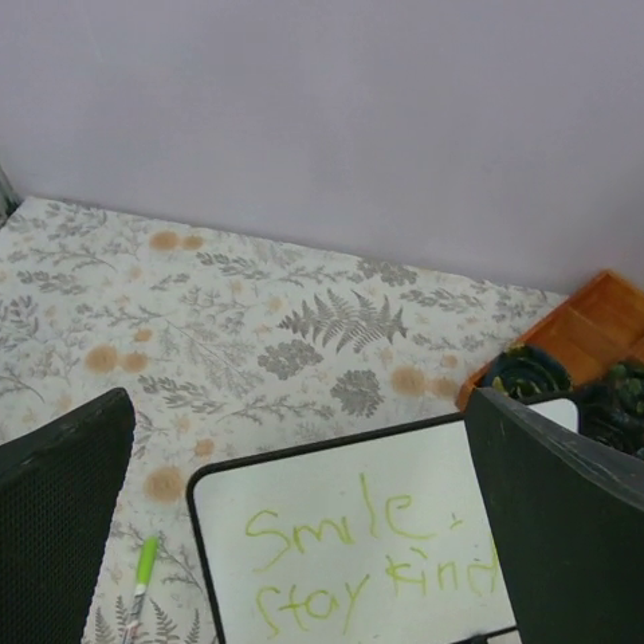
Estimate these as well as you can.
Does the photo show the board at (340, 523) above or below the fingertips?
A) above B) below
B
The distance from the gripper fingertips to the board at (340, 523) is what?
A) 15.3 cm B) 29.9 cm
B
